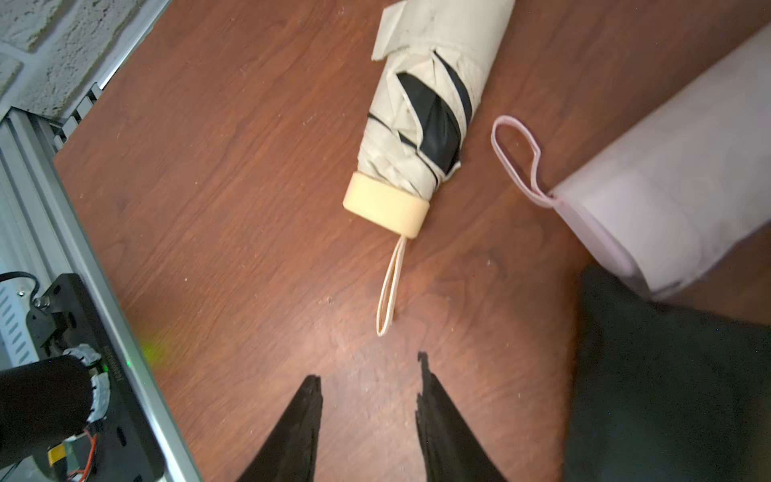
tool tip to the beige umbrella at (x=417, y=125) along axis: 0.092 metres
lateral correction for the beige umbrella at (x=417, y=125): right
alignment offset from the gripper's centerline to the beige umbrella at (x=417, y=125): 0.020 metres to the right and 0.074 metres up
